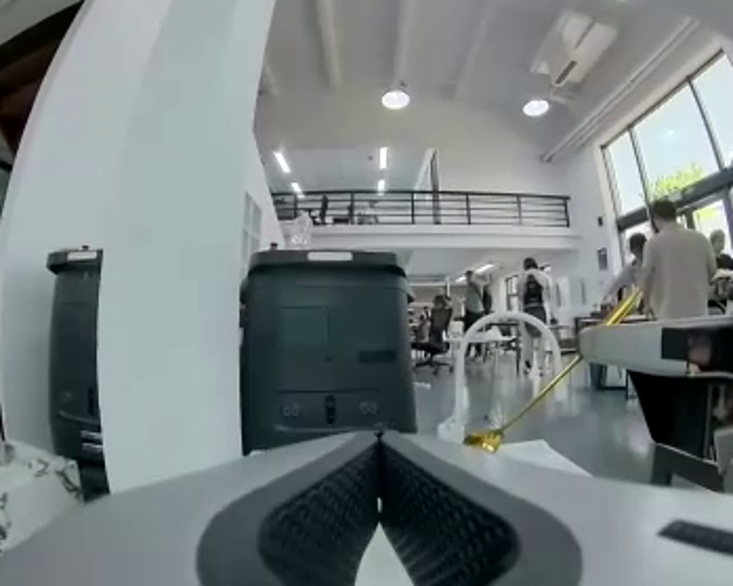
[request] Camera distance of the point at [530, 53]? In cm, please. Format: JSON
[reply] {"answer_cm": 444.6}
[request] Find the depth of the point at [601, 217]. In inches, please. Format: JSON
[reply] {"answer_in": 204.9}
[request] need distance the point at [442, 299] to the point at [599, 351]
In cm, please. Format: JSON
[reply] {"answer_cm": 453.8}
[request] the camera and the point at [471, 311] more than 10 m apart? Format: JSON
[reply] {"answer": false}
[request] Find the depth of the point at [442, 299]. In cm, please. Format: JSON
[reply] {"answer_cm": 461.5}
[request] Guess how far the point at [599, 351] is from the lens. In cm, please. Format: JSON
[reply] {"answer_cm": 18.1}
